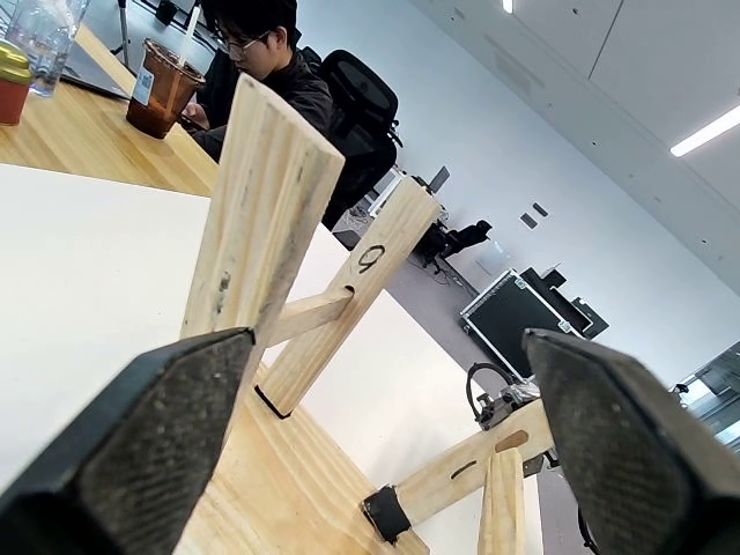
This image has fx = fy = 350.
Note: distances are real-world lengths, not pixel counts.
Could you work out the distance between the spot at pixel (191,169) and the spot at pixel (413,205)? A rough figure will do.
50 cm
Tell me the distance between the camera and the spot at pixel (116,110). A rough figure will do.
54 cm
Give me the depth of the spot at pixel (380,256). A rough figure will do.
24 cm
I'd like to know the distance between the spot at pixel (227,476) and the spot at pixel (160,133). A rough figure will do.
56 cm
What's the distance to the spot at pixel (191,169) from the camera position? A rough figure will do.
57 cm
Estimate how far from the lens the spot at pixel (160,133) is. A rough figure will do.
56 cm
Out of the spot at pixel (161,53) and the spot at pixel (413,205), which one is the farther away?
The spot at pixel (161,53)
How far is the spot at pixel (380,256) from the spot at pixel (116,110)? A rough figure will do.
57 cm
